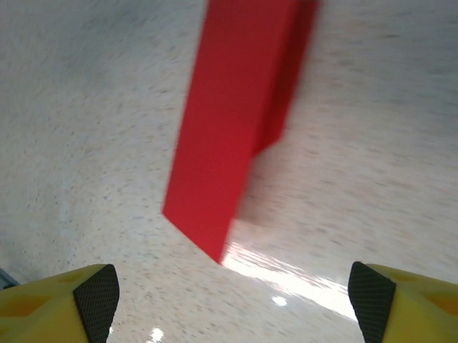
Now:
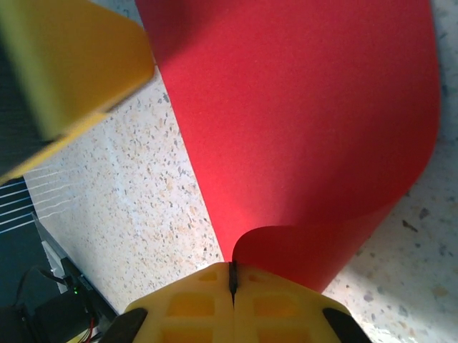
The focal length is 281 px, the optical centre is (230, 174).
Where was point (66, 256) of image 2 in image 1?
[9, 284]
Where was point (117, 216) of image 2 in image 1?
[129, 239]
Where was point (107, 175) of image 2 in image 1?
[133, 206]
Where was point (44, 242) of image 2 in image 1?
out of view
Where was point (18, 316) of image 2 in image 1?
out of view
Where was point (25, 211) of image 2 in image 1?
out of view
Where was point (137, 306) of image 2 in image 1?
on the gripper
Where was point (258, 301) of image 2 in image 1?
on the gripper
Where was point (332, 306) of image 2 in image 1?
on the gripper
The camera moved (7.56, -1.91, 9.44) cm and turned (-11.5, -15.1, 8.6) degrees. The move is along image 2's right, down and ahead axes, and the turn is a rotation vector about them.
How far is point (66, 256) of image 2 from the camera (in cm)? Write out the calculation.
Same point in image 1: (9, 284)
Lens distortion: small
Corrected for the turn = (9, 284) rotated by (11.5, 15.1, -8.6) degrees = (129, 233)
Shift in x = 129 - 66 = 63 px
Pixels from centre = 129 - 230 = -101 px
Depth = (focal length * move right - pixels from centre * move ahead) / shift = (281 * 7.56 - (-101) * 9.44) / 63 = (2124.36 - (-953.44)) / 63 = 3077.8 / 63 = 48.9 cm
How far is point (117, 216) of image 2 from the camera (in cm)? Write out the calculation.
Same point in image 1: (129, 239)
Lens distortion: small
Corrected for the turn = (129, 239) rotated by (11.5, 15.1, -8.6) degrees = (214, 187)
Shift in x = 214 - 117 = 97 px
Pixels from centre = 214 - 230 = -16 px
Depth = (focal length * move right - pixels from centre * move ahead) / shift = (281 * 7.56 - (-16) * 9.44) / 97 = (2124.36 - (-151.04)) / 97 = 2275.4 / 97 = 23.5 cm
